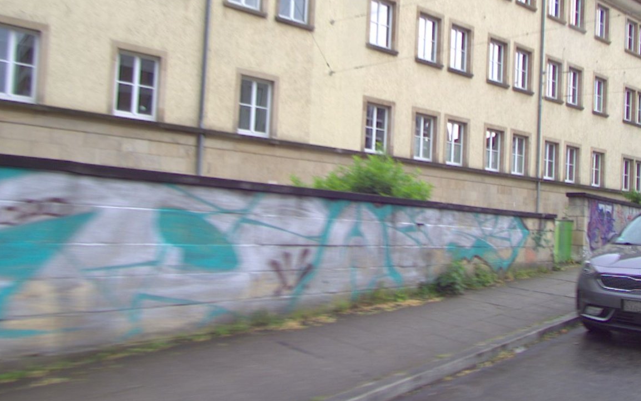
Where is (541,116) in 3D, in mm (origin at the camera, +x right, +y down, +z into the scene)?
(10375, -3776, 25636)

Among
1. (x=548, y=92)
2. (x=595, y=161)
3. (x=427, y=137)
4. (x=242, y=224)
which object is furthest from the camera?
(x=595, y=161)

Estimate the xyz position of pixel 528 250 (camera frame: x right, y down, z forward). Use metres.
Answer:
(3.94, 0.91, 10.32)

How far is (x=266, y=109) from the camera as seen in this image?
18003 mm

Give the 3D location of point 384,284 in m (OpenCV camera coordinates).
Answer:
(0.85, 1.07, 7.30)

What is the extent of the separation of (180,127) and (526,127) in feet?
53.7

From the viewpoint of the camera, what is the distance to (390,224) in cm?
737

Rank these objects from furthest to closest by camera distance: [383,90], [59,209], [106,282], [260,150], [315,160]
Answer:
[383,90]
[315,160]
[260,150]
[106,282]
[59,209]

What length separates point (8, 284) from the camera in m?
4.24

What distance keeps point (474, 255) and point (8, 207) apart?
678 centimetres

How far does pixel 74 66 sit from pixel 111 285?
455 inches

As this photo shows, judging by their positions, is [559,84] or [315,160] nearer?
[315,160]

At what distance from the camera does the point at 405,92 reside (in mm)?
20952

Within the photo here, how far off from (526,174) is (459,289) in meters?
18.2

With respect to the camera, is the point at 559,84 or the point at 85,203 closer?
the point at 85,203

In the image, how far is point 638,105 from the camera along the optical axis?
3077 cm

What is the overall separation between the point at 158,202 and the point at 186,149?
1144 centimetres

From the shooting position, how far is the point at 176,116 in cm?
1605

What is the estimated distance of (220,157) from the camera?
1675 cm

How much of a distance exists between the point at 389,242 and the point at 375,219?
0.42 m

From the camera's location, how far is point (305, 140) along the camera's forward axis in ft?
60.7

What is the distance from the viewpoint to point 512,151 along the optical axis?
80.3 feet

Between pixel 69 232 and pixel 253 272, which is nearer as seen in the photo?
pixel 69 232
